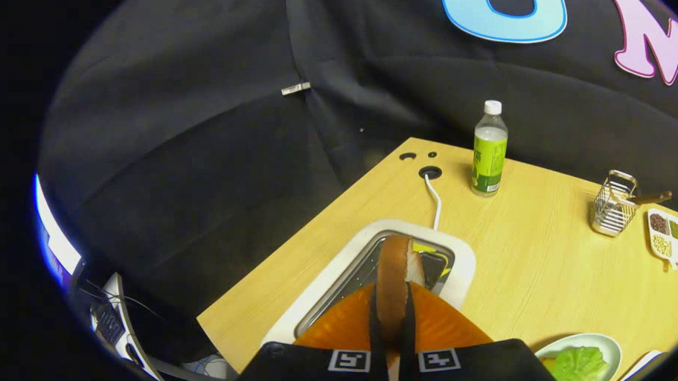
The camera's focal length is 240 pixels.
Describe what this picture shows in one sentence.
A gripper with orange fingers is above a light wooden table that holds a white-rimmed appliance, a bottle with a green label, a small wire basket and a plate of lettuce, with black fabric hanging behind.

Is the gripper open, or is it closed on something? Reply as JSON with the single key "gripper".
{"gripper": "closed"}

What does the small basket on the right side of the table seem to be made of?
Metal wire

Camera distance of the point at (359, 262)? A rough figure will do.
Approximately 0.21 meters

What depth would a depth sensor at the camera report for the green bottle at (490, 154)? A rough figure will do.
Approximately 0.37 meters

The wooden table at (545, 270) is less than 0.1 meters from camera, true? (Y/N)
N

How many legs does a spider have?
Eight

